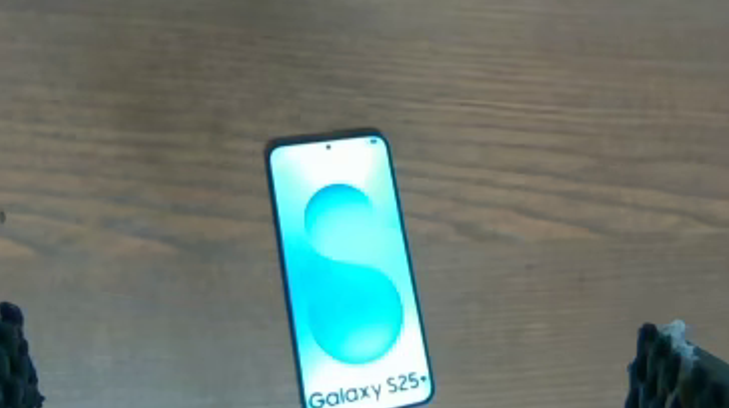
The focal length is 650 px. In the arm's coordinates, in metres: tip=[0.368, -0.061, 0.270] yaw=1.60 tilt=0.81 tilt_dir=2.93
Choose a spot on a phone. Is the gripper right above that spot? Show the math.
Phone: at (357, 329)
Where the gripper would land: (211, 360)
Error right in the image ≈ 0.079 m
Error up in the image ≈ 0.018 m
Image right, in the arm's axes = (cos(yaw), sin(yaw)) = (cos(1.60), sin(1.60)) = (-0.029, 1.000)
Image up, in the arm's axes = (-sin(yaw), cos(yaw)) = (-1.000, -0.029)
Move = error right × image right + error up × image up = 0.079 × (-0.029, 1.000) + 0.018 × (-1.000, -0.029) = (-0.020, 0.078) m
Target = tip + move = (0.368, -0.061) + (-0.020, 0.078) = (0.348, 0.017) m
Distance to move = √((-0.020)² + 0.078²) = 0.081 m
Lined up (within 0.02 m)? 0.081 ≥ 0.02, so no
